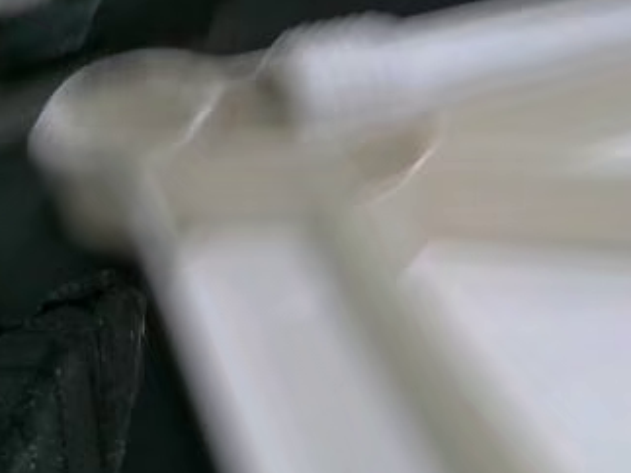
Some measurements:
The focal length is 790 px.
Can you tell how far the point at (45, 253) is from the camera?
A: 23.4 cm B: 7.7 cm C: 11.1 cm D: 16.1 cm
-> A
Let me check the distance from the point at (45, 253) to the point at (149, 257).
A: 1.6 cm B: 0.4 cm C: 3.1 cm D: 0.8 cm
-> C
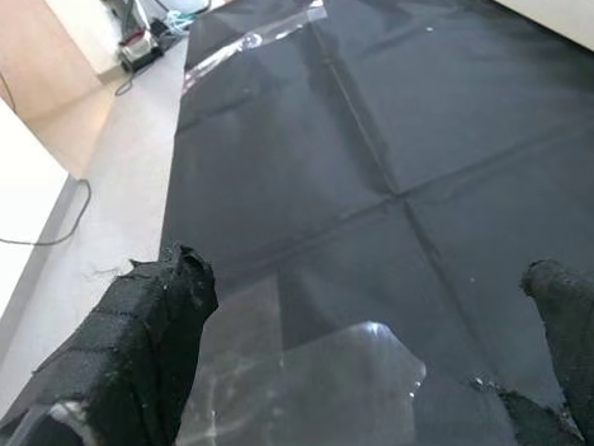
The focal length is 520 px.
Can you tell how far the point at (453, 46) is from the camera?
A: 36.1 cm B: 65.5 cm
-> A
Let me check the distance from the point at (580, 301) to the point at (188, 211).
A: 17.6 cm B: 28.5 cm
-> B
